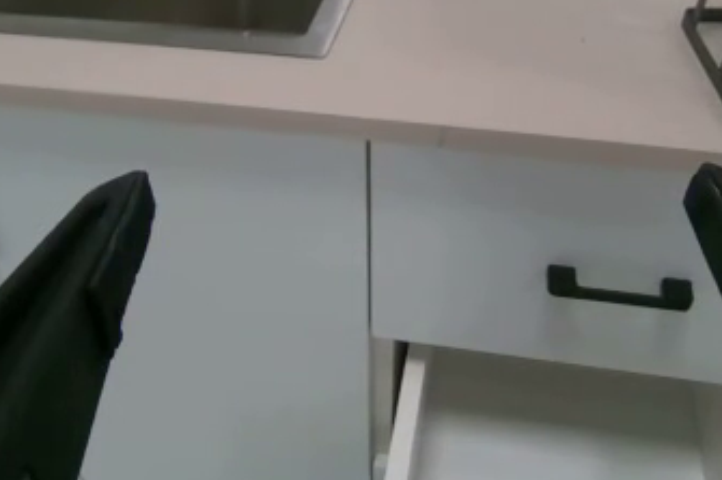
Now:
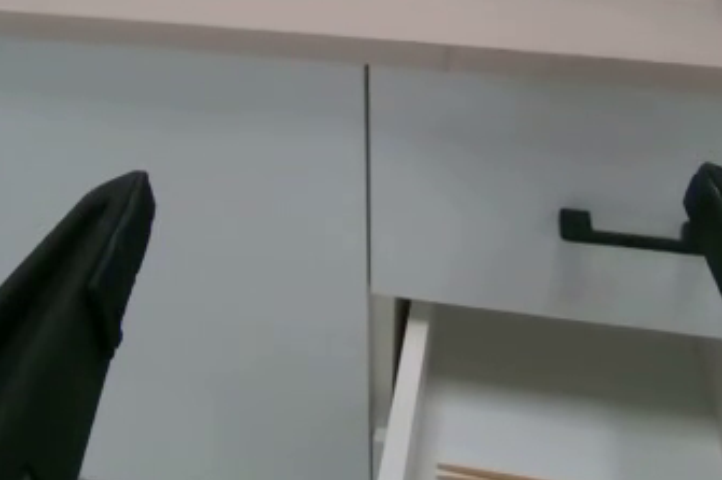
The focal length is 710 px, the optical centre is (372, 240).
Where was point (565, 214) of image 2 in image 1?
[553, 270]
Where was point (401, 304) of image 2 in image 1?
[400, 346]
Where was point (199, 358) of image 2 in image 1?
[208, 391]
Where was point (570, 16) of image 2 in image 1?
[556, 94]
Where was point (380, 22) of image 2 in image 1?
[381, 101]
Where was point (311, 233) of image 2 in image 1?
[316, 283]
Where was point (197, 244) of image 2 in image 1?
[208, 290]
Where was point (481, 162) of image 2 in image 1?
[475, 224]
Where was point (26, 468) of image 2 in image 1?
on the gripper
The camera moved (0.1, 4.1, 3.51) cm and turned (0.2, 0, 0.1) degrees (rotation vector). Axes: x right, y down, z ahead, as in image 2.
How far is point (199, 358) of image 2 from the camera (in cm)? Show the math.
Match in image 1: (208, 391)
Lens distortion: small
Corrected for the turn = (208, 391) rotated by (-0.2, 0, -0.1) degrees = (208, 394)
Shift in y = 394 - 358 = 36 px
Pixels from centre = 394 - 240 = 154 px
Depth = (focal length · move down - pixels from centre · move ahead) / shift = (710 · 4.1 - 154 · 3.51) / 36 = (2911 - 540.54) / 36 = 2370.46 / 36 = 65.8 cm
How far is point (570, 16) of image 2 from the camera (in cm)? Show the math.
Match in image 1: (556, 94)
Lens distortion: small
Corrected for the turn = (556, 94) rotated by (-0.2, 0, -0.1) degrees = (556, 96)
Shift in y = 96 - 16 = 80 px
Pixels from centre = 96 - 240 = -144 px
Depth = (focal length · move down - pixels from centre · move ahead) / shift = (710 · 4.1 - (-144) · 3.51) / 80 = (2911 - (-505.44)) / 80 = 3416.44 / 80 = 42.7 cm
